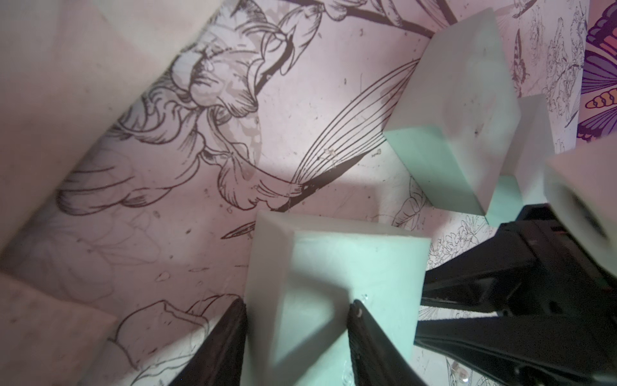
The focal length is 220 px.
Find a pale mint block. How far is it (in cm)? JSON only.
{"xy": [450, 134], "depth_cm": 12.2}
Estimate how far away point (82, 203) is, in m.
0.073
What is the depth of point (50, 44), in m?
0.060
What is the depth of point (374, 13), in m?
0.132
